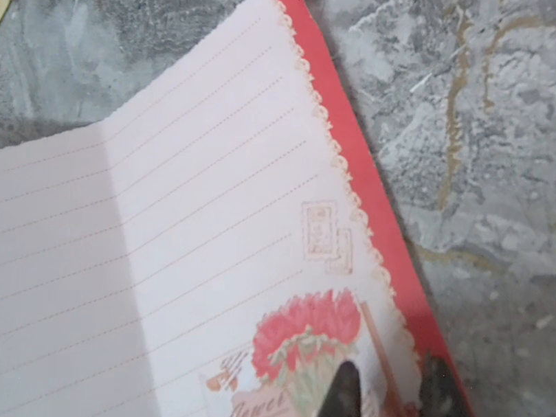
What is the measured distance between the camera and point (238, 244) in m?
0.13

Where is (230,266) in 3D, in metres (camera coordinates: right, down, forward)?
(-0.011, 0.013, 0.133)

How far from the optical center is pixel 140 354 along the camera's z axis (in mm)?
148

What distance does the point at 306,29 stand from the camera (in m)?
0.12

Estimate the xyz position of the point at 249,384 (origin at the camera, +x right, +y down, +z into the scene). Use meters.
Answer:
(-0.005, 0.039, 0.127)

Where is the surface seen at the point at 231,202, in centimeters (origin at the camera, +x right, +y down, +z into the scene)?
(-1.1, -0.3, 13.4)

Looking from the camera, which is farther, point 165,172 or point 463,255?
point 165,172

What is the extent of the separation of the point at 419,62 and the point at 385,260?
0.04 m

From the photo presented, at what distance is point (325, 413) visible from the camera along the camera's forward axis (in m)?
0.09

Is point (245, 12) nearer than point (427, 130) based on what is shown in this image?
No

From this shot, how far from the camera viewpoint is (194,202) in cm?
14.3

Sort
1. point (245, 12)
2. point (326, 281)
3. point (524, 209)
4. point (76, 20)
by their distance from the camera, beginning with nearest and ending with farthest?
point (524, 209) → point (326, 281) → point (245, 12) → point (76, 20)

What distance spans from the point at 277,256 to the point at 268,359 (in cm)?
2.3

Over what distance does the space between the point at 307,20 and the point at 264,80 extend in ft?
0.06

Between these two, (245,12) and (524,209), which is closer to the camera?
(524,209)

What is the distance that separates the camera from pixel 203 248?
5.49 inches

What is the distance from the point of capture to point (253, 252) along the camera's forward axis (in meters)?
0.13

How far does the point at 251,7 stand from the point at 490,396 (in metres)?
0.11

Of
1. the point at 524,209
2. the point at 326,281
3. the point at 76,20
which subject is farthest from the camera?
the point at 76,20

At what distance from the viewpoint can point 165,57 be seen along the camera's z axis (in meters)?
0.16

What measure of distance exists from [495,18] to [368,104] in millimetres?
37

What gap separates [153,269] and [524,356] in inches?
4.03

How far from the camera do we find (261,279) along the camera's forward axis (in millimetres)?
127
